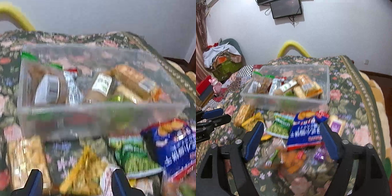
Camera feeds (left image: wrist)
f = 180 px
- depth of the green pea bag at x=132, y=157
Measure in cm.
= 21.5
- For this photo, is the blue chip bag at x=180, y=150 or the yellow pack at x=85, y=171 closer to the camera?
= yellow pack
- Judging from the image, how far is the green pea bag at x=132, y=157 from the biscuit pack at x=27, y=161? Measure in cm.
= 12.9
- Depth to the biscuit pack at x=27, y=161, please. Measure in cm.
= 18.2
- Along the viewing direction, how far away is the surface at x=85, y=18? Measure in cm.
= 138.7
